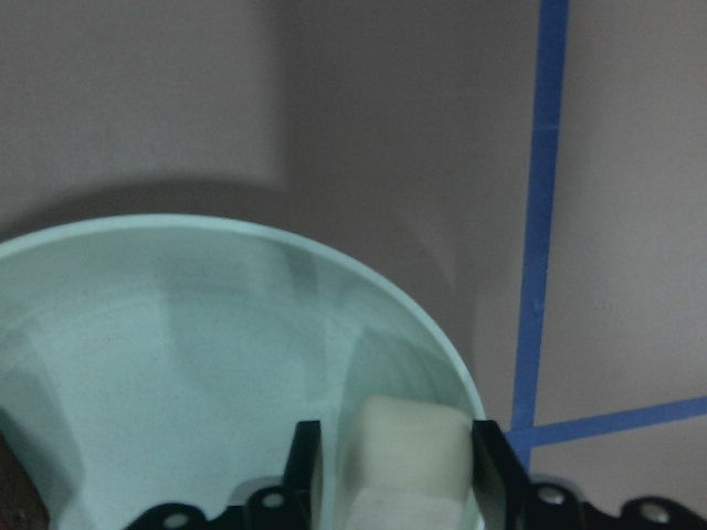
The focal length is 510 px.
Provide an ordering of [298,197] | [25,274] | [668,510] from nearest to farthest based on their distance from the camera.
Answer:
[668,510], [25,274], [298,197]

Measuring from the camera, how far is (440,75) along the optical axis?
155 millimetres

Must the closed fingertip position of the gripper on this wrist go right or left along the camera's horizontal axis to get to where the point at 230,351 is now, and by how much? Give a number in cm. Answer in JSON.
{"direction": "left", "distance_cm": 5.3}

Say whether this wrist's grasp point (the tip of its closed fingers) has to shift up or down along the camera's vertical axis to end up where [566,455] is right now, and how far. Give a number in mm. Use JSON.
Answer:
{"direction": "down", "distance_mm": 22}

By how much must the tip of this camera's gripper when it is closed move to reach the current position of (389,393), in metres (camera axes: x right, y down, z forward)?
(-0.001, -0.014, 0.015)

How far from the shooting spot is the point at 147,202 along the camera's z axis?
148 millimetres

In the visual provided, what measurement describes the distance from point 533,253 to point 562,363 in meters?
0.049

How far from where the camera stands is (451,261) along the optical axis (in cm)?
17.5

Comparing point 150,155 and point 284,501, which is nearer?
point 284,501

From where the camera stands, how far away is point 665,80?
0.567 feet

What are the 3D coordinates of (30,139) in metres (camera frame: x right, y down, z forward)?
(-0.088, -0.033, 0.136)

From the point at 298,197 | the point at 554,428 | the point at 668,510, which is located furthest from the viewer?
the point at 554,428

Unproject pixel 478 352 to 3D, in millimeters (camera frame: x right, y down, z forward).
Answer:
(44, 33, 188)

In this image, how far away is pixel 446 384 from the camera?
166 millimetres

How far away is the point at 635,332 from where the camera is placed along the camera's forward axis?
7.96 inches

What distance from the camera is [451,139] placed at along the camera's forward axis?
162 mm

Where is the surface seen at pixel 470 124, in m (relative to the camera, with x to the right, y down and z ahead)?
(0.035, -0.044, 0.162)

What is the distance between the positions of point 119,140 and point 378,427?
109 mm

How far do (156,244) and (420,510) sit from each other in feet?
0.322

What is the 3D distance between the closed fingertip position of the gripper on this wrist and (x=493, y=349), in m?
0.055

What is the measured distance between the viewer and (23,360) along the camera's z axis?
148mm

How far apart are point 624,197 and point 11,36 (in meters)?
0.194

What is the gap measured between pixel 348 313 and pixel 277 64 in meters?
0.076

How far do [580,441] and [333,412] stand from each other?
11.0cm

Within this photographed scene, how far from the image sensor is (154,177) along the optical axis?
0.146 m

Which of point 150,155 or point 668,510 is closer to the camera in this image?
point 668,510

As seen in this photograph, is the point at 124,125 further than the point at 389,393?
No
